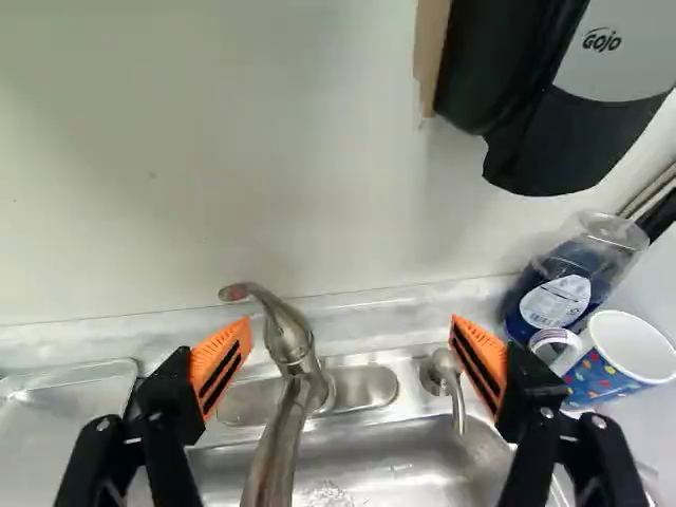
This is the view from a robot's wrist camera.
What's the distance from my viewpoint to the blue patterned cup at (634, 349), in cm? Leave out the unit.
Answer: 27.6
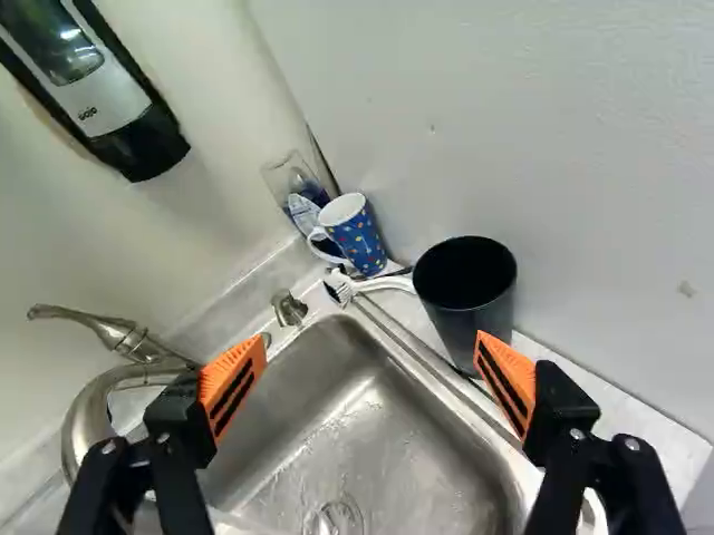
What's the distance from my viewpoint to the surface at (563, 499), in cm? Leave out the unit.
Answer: 8.3
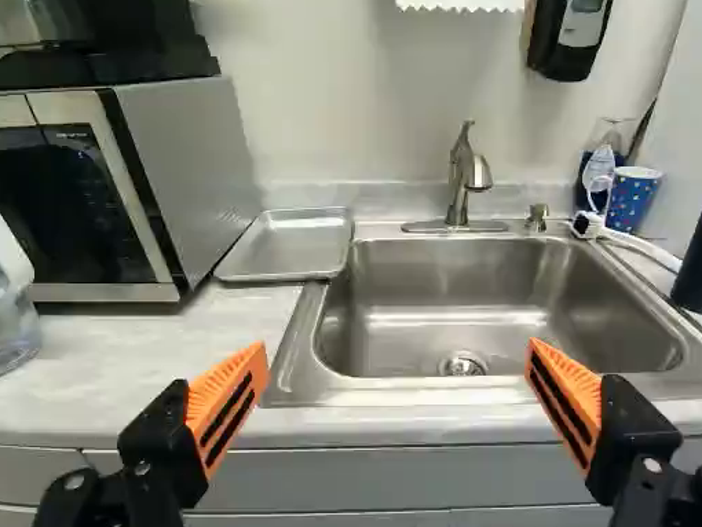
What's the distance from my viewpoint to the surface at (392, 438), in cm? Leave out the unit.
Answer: 35.7
